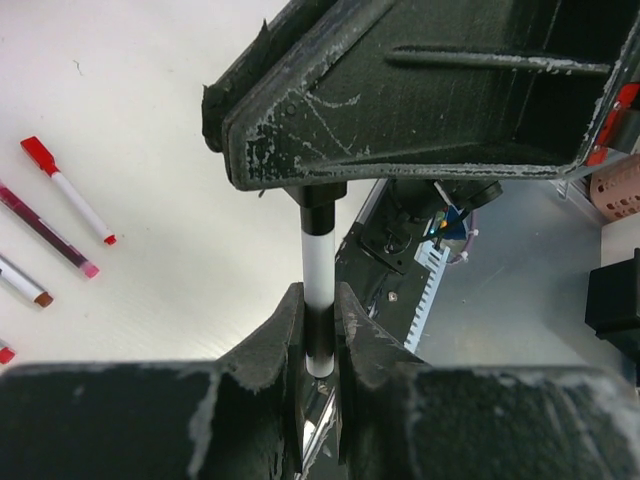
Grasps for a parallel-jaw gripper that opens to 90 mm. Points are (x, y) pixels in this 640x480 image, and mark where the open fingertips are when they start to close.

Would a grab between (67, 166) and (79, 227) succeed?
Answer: No

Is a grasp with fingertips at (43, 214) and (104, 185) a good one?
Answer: Yes

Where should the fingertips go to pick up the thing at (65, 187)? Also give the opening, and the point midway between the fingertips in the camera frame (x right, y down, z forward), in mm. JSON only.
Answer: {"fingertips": [[35, 209], [104, 180]], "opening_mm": 55, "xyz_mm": [-210, -37, 318]}

